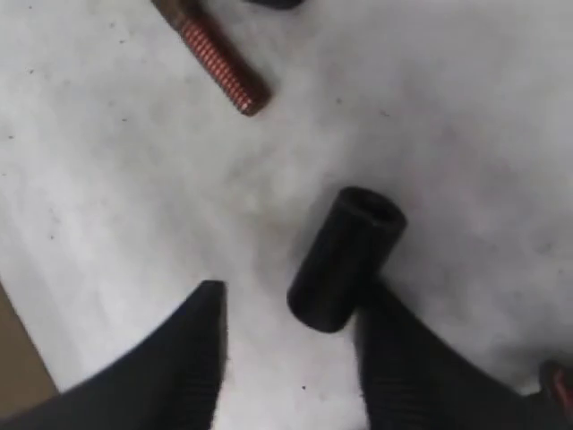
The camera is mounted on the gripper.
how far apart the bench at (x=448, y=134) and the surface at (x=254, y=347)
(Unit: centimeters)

8.3 cm

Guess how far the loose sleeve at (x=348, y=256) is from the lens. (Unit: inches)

Depth: 3.9 in.

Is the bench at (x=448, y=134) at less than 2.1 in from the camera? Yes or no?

no

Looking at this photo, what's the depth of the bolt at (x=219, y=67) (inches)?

Looks like 4.3 in.

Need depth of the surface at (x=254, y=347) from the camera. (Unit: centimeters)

Roughly 13.4 cm from the viewpoint.

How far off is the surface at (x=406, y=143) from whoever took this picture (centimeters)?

It's about 10.1 cm away.

